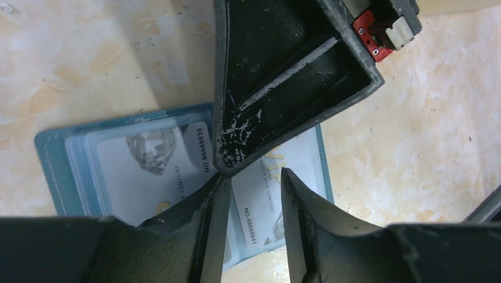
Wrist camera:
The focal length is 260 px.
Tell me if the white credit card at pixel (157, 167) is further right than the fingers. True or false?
false
